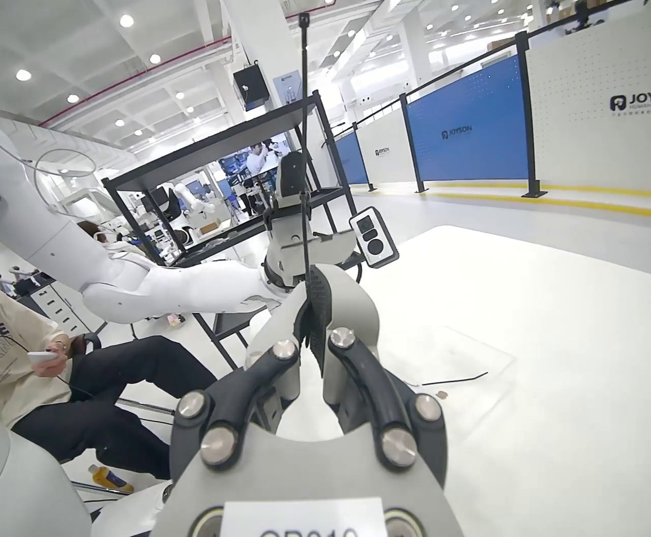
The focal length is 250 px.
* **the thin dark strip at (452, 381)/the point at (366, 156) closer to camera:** thin dark strip at (452, 381)
